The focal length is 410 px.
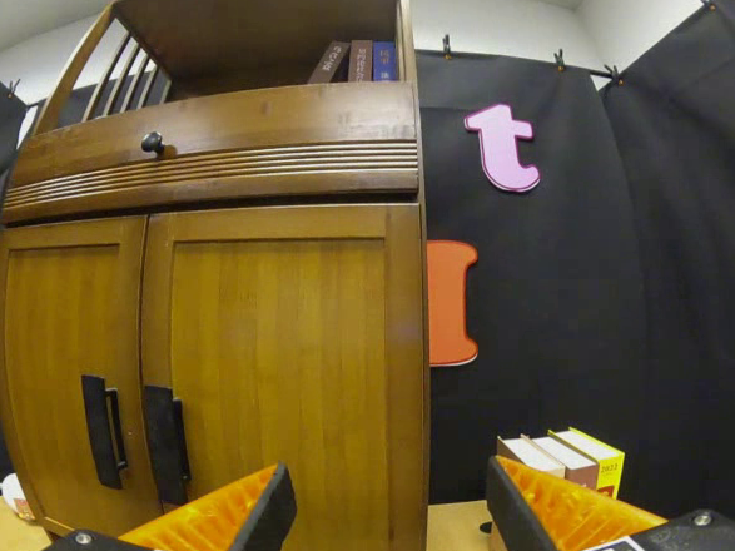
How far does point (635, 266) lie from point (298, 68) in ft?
3.388

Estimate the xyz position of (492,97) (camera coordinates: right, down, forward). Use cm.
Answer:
(35.8, -58.8, 101.3)

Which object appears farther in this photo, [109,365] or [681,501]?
[681,501]

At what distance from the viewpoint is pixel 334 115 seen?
0.415 meters

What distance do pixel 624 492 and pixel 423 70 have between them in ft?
4.864

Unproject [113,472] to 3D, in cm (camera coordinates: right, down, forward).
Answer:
(-27.8, 24.0, 31.8)

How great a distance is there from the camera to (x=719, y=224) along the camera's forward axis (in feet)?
2.187

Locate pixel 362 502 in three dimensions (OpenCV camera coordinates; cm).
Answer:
(-0.7, 26.1, 34.5)

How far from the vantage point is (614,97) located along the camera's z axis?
101.1cm

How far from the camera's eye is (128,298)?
387mm

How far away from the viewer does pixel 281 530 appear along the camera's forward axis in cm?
12.1

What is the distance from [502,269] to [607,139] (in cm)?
59.5

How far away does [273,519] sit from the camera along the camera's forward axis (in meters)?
0.118

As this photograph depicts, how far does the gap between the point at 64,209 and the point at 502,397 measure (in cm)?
93.3

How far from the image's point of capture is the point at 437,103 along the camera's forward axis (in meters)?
1.006

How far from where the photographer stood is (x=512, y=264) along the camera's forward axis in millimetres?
905

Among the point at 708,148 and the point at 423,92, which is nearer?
the point at 708,148

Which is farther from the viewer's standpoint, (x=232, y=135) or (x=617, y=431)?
(x=617, y=431)

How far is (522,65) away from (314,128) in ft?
3.362

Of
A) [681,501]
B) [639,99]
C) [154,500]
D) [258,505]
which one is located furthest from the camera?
[639,99]

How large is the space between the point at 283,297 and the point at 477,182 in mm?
730

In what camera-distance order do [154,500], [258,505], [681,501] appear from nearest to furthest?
[258,505]
[154,500]
[681,501]

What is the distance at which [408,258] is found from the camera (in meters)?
0.375
